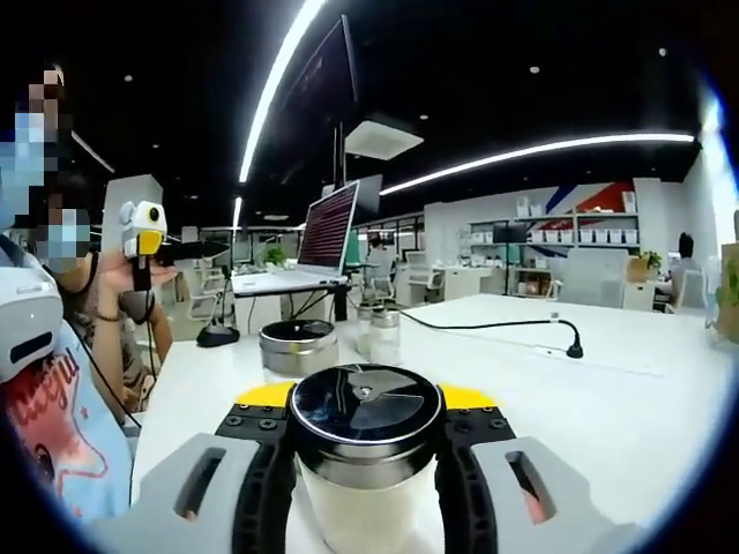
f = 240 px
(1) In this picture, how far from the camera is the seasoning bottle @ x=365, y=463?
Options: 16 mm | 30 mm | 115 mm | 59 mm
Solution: 59 mm
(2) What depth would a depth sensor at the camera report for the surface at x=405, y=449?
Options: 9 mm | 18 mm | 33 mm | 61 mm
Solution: 61 mm
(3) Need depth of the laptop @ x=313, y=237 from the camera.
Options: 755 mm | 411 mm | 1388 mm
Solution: 755 mm
